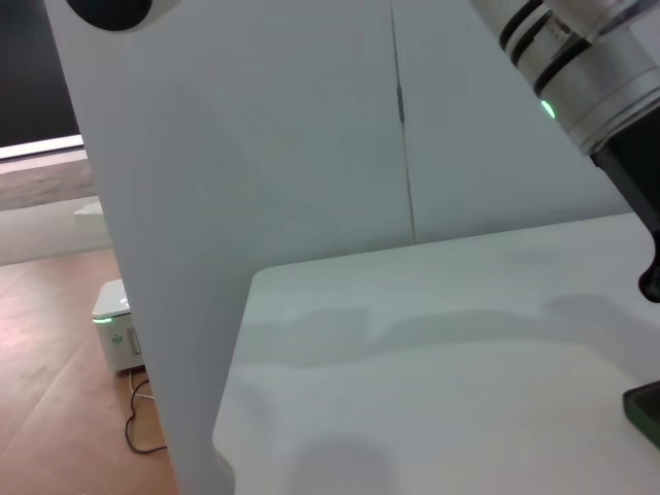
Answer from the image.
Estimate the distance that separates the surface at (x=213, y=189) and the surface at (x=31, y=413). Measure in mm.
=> They're about 1708 mm apart.
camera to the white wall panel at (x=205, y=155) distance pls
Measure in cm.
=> I'd say 78.1 cm.
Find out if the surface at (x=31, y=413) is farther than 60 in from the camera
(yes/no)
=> yes
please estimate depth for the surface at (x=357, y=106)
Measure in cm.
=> 77.7 cm from the camera.
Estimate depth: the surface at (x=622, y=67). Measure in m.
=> Roughly 0.388 m.
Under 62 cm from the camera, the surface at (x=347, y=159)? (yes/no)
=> no
